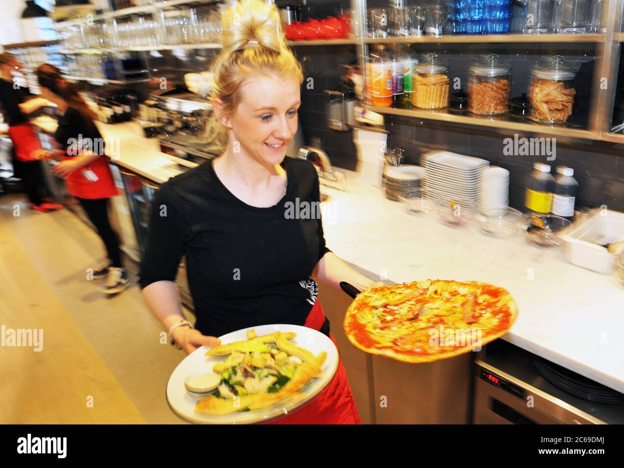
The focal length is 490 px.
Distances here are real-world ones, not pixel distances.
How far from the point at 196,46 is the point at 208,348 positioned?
2.73 m

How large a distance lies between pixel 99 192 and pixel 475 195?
2.77 metres

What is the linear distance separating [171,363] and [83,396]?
49 cm

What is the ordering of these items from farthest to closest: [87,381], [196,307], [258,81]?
[87,381] > [196,307] > [258,81]

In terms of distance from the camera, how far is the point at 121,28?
4.65 meters

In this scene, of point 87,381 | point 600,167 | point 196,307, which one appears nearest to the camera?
point 196,307

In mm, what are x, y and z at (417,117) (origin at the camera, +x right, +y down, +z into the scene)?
(539, -596, 2492)

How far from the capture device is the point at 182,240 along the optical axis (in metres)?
1.37

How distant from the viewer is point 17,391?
284 centimetres

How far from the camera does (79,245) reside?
191 inches

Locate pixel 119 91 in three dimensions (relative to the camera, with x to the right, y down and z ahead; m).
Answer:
(-2.15, -1.59, 5.42)

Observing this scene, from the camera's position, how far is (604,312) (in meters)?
1.46

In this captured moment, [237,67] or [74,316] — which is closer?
[237,67]

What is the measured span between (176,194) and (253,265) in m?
0.29

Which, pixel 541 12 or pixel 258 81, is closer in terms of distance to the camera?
pixel 258 81

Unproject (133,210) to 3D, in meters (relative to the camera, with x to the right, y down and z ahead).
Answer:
(-1.41, -0.18, 3.84)

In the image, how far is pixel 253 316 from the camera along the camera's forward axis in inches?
56.5

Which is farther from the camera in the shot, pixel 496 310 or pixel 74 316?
pixel 74 316

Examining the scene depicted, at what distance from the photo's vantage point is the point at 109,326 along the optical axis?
340 cm

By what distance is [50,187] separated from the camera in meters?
6.16

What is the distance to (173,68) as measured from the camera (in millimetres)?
4747

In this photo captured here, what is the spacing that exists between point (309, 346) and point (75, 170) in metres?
2.87

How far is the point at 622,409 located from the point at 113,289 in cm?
353
